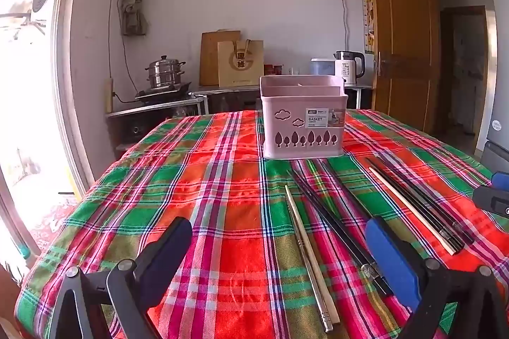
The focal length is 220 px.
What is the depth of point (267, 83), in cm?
40.8
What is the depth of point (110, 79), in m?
1.06
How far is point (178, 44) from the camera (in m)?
1.45
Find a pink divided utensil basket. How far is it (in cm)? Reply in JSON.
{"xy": [302, 107], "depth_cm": 34.7}
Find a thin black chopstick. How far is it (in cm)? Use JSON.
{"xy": [359, 254], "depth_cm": 18.2}
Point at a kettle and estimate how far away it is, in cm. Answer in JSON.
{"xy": [345, 59], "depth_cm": 127.2}
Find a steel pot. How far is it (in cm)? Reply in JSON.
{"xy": [165, 72], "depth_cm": 123.6}
